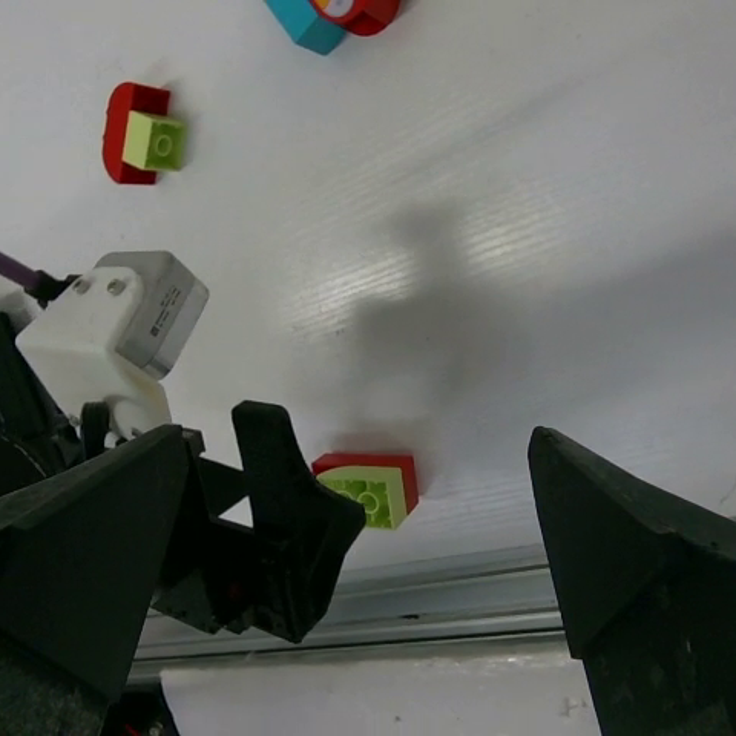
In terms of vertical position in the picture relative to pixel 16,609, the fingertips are further up.
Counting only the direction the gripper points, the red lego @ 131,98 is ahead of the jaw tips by 28 cm.
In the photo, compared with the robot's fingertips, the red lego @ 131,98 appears higher.
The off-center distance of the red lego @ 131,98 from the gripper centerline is 15 cm to the left.
